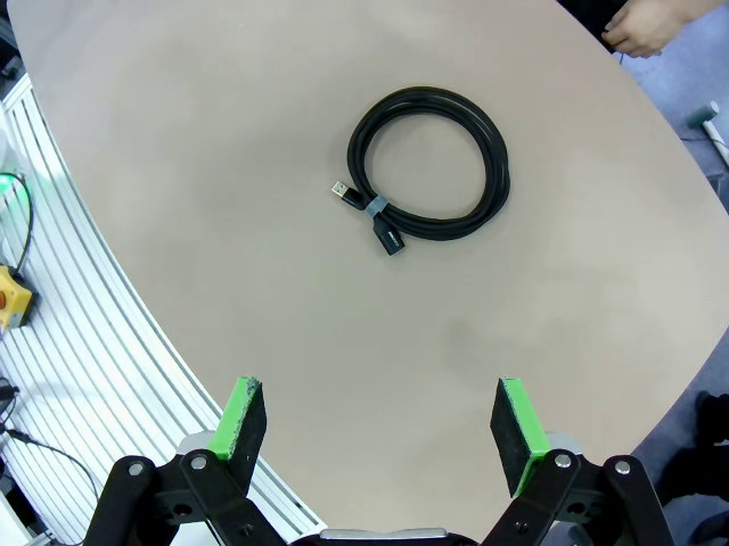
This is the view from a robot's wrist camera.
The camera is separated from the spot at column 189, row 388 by 20.4 in.
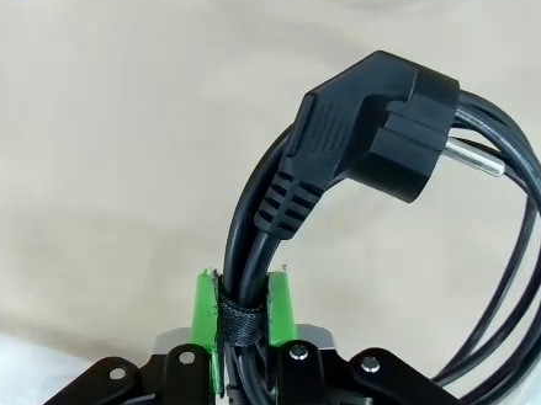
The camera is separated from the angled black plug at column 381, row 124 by 4.4 in.
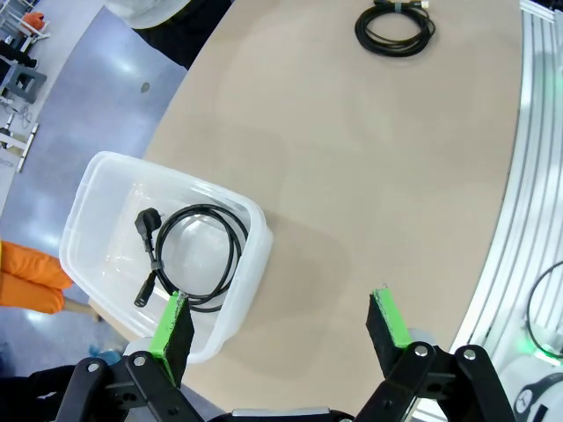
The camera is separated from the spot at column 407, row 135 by 16.8 in.
